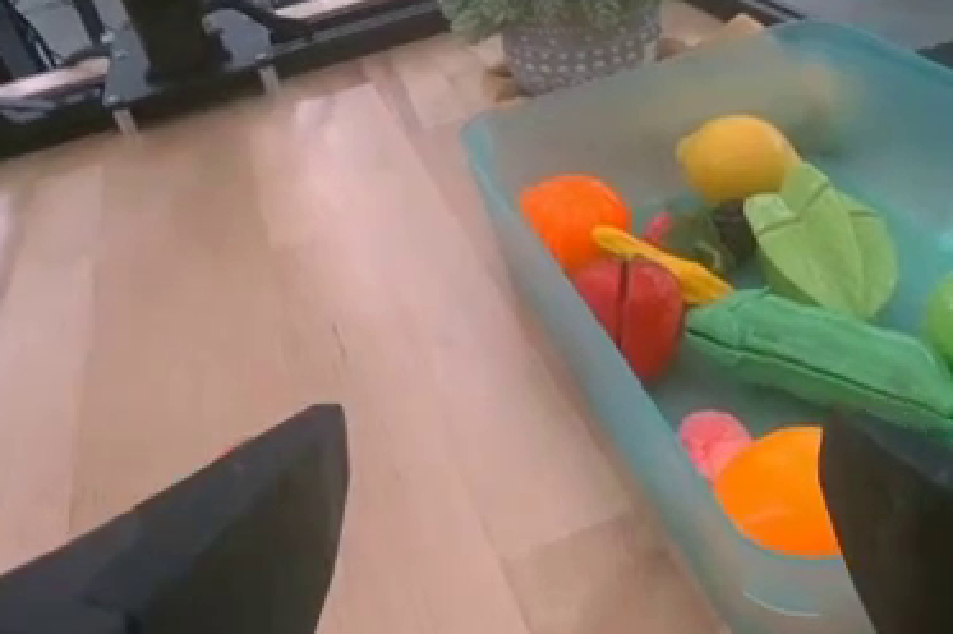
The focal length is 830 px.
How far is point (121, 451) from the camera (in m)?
0.334
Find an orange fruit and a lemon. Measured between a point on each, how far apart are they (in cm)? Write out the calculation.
Orange fruit: at (765, 487), depth ~ 21.5 cm
Lemon: at (737, 154), depth ~ 36.5 cm
Difference in the image plane ~ 12.0 cm
Depth difference = 36.5 - 21.5 = 15.0 cm
Total distance = sqrt(difference in the image plane**2 + depth difference**2) = sqrt(12.0**2 + 15.0**2) = 19.2 cm
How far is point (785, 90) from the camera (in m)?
0.405
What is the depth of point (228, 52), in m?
0.634
